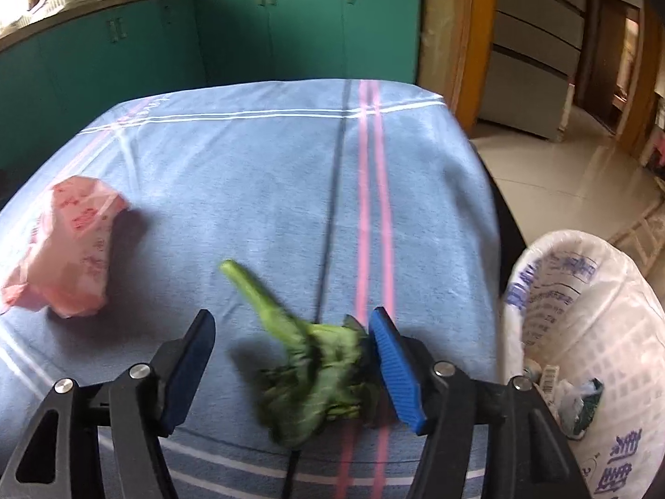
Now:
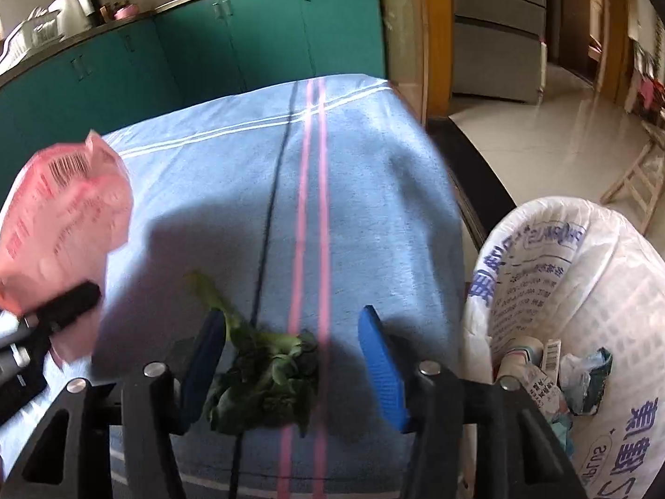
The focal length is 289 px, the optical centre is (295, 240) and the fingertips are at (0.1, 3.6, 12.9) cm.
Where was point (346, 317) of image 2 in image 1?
[409, 308]
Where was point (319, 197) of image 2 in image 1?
[380, 192]
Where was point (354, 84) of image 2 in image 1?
[410, 93]
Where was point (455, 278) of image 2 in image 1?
[497, 286]
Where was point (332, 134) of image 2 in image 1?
[388, 136]
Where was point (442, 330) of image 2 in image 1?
[491, 329]
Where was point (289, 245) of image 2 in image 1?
[354, 232]
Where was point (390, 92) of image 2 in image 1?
[444, 108]
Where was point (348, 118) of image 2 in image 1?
[403, 124]
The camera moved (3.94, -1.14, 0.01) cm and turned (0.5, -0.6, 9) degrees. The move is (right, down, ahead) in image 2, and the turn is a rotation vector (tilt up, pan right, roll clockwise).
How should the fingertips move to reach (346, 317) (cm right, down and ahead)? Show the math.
In image 1: (409, 308)
Lens distortion: too large to triangulate
Depth ≈ 13.3 cm
Right of the camera ≈ 2.5 cm
Down from the camera ≈ 3.7 cm
From the fingertips = (right, down, depth) − fingertips = (2.5, 3.7, 13.3) − (0.1, 3.6, 12.9) = (2.4, 0.1, 0.4) cm
Between the fingers? maybe
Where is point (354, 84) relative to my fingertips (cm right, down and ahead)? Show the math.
In image 1: (410, 93)
Lens distortion: too large to triangulate
Depth ≈ 27.1 cm
Right of the camera ≈ 6.4 cm
Down from the camera ≈ -16.6 cm
From the fingertips = (right, down, depth) − fingertips = (6.4, -16.6, 27.1) − (0.1, 3.6, 12.9) = (6.3, -20.2, 14.2) cm
Between the fingers? no
